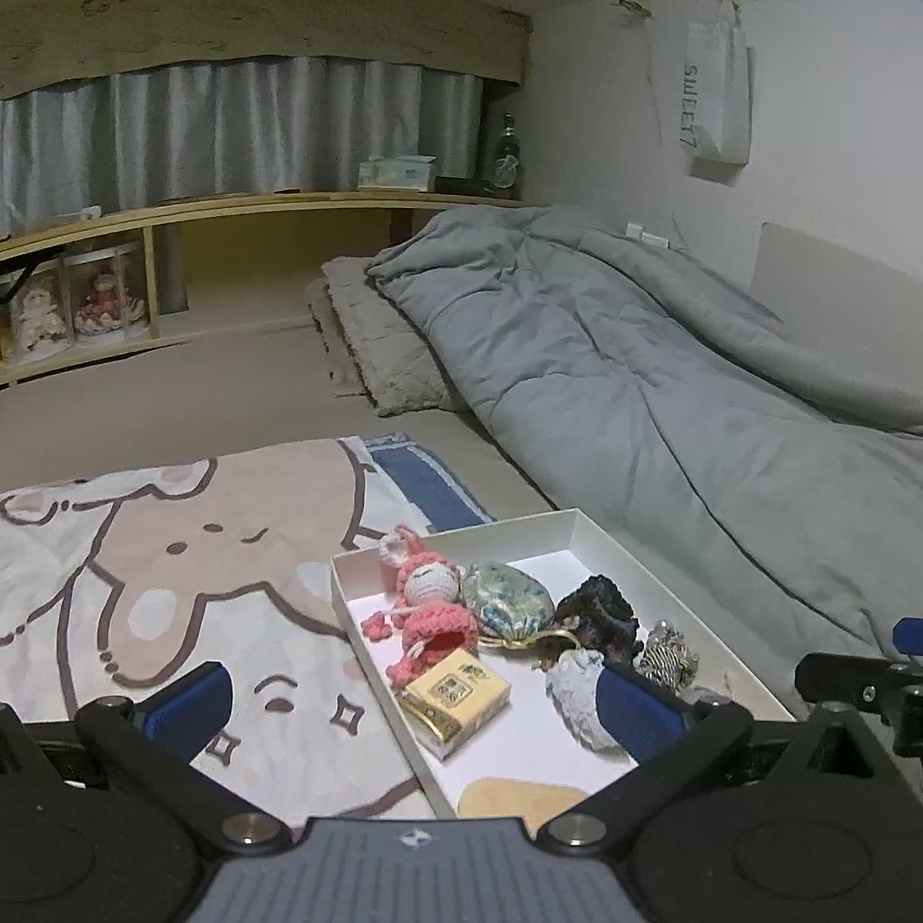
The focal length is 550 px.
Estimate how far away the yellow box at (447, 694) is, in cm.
39.7
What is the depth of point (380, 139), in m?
1.170
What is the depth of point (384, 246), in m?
1.329
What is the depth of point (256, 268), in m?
1.234
